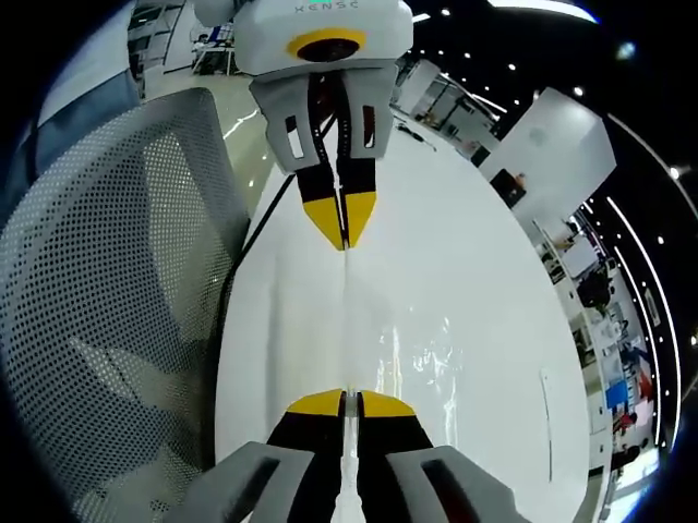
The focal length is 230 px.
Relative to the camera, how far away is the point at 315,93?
0.368 feet

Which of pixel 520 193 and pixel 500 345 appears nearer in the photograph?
pixel 500 345

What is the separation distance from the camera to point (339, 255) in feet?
0.902

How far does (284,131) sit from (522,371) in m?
0.509

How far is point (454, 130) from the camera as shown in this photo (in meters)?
4.113

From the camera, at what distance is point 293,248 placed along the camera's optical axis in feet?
0.820

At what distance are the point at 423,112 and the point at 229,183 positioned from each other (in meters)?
5.862

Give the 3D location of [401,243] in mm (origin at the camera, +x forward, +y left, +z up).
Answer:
(346, -79, 50)

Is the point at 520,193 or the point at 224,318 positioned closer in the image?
the point at 224,318

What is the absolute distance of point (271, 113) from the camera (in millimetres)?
111

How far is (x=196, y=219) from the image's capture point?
173 millimetres

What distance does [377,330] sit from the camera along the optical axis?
0.239 metres

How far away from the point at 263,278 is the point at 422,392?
0.675 feet

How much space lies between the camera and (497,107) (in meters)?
3.015

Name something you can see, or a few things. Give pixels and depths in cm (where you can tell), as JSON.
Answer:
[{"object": "bag", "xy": [425, 360], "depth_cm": 24.4}, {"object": "chair", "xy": [109, 283]}, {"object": "table", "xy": [480, 283], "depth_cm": 40.0}]

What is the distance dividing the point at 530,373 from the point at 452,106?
5.725 meters

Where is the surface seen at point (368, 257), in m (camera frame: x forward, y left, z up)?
(0.295, -0.023, 0.023)
